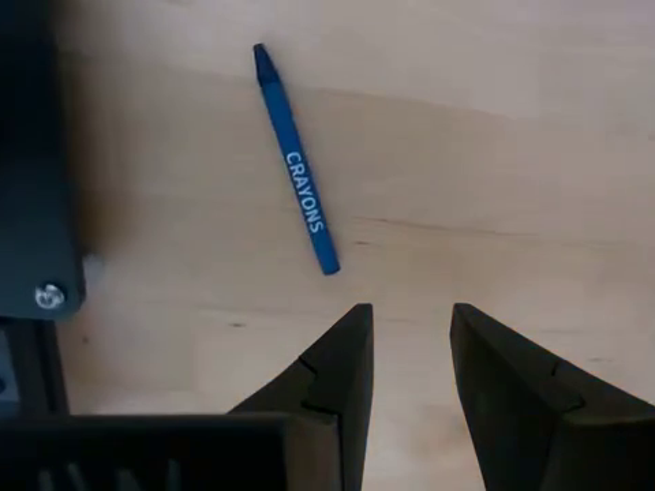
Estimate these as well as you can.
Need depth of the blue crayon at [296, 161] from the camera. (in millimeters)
Close to 163 mm.
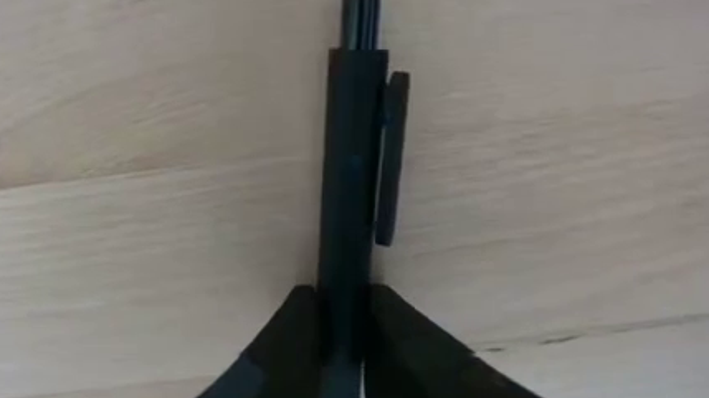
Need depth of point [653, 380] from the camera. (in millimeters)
Close to 121 mm.
